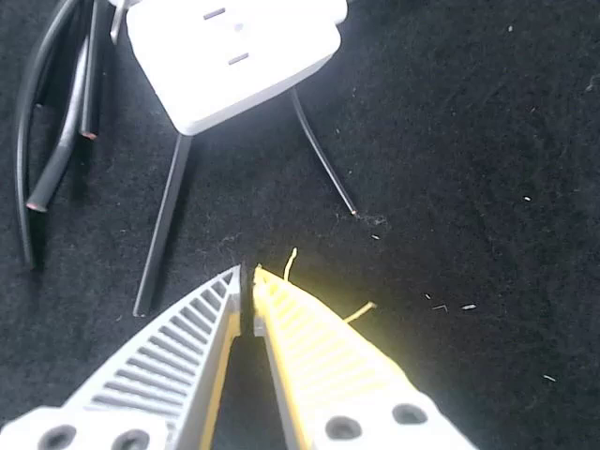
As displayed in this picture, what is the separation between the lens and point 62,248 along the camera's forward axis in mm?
139

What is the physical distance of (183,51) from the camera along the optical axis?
117 mm

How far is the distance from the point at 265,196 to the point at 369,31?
0.228 ft

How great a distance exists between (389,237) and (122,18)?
0.117m

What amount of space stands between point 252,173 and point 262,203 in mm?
11

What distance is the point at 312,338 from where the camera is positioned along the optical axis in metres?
0.099

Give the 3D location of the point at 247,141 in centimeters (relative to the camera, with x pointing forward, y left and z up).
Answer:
(14.6, 1.4, 2.7)

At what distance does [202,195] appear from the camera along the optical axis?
14.4 cm

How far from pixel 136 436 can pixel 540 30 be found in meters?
0.179

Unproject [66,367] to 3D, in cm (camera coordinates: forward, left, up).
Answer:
(13.6, 7.1, -4.8)

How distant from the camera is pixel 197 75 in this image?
0.117 metres

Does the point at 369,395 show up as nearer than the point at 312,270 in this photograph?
Yes

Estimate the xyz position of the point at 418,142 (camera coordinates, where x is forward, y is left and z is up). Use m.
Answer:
(0.150, -0.046, 0.027)

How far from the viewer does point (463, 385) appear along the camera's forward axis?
0.146 m

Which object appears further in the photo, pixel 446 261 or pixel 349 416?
pixel 446 261

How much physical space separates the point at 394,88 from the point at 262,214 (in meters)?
0.064

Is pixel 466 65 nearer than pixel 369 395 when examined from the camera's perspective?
No

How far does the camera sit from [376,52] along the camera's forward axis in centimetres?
15.1

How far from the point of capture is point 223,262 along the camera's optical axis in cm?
14.3

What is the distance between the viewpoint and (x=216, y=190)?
144 mm
